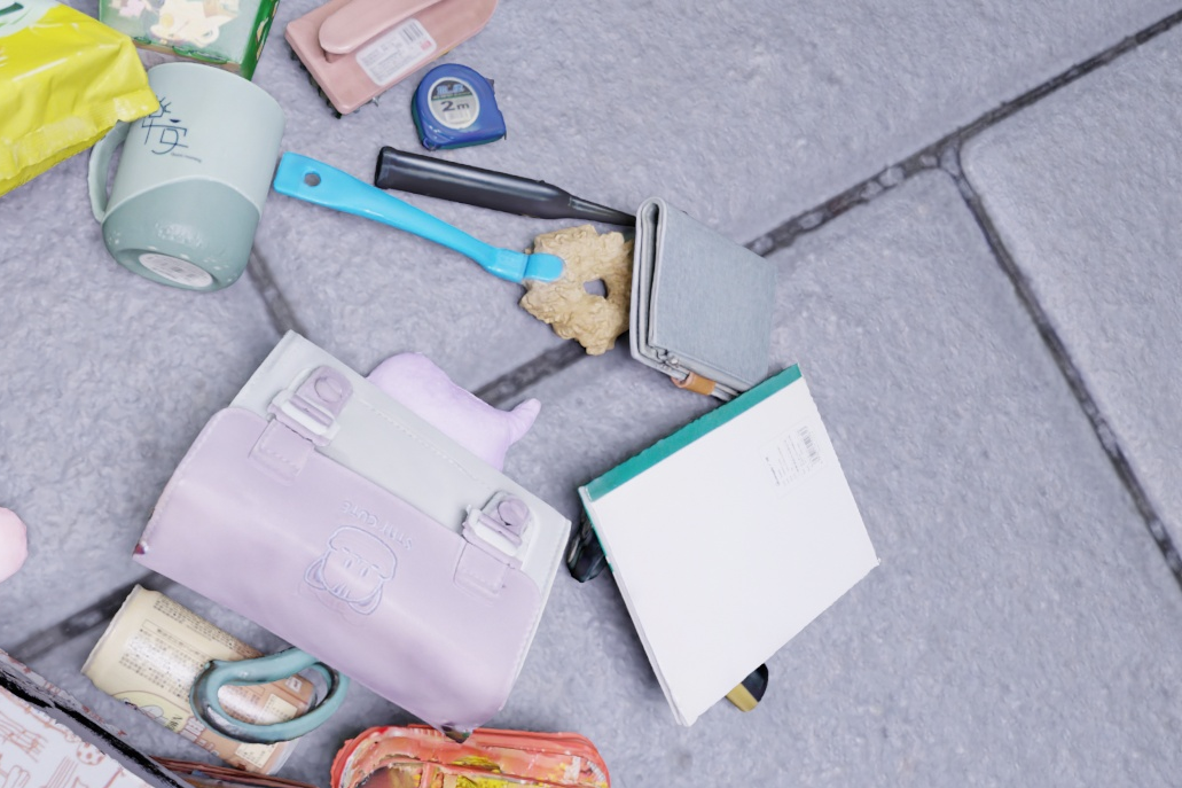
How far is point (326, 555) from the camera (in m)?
0.510
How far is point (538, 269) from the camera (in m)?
0.625
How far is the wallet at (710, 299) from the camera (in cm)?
66.9
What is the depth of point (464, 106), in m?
0.663
